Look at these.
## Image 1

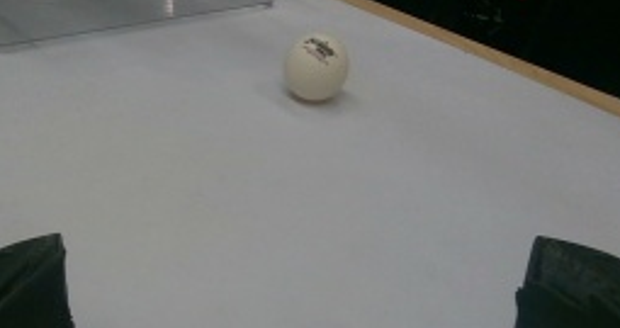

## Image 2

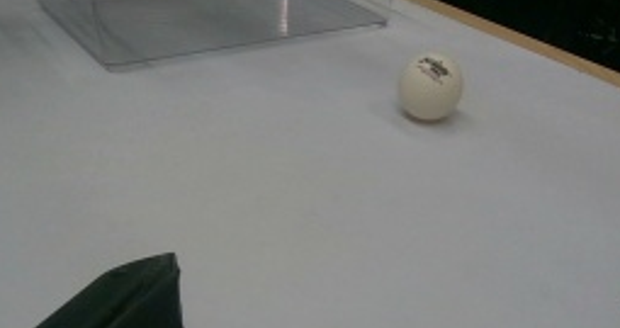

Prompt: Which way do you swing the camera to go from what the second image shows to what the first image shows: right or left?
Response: right

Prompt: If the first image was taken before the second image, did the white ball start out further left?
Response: yes

